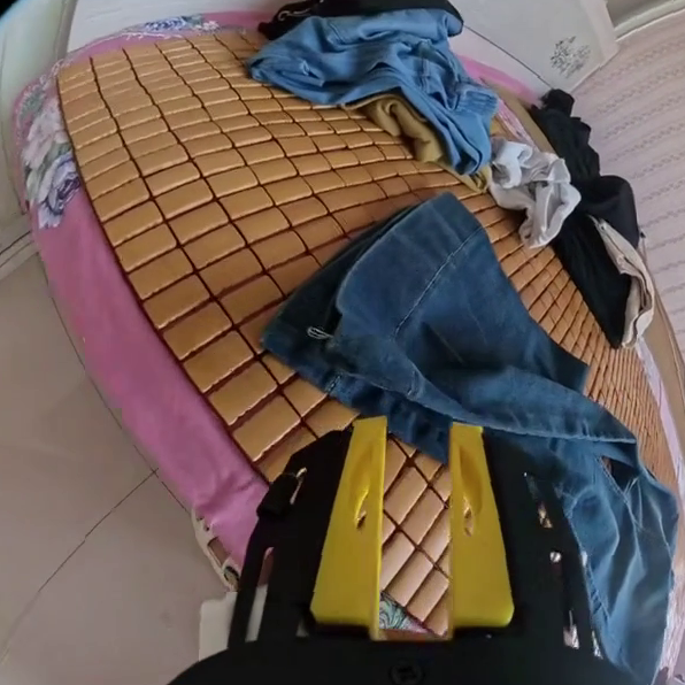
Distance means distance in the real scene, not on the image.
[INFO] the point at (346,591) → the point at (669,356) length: 1.535 metres
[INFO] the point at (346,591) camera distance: 0.056 metres
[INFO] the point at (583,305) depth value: 0.459 metres
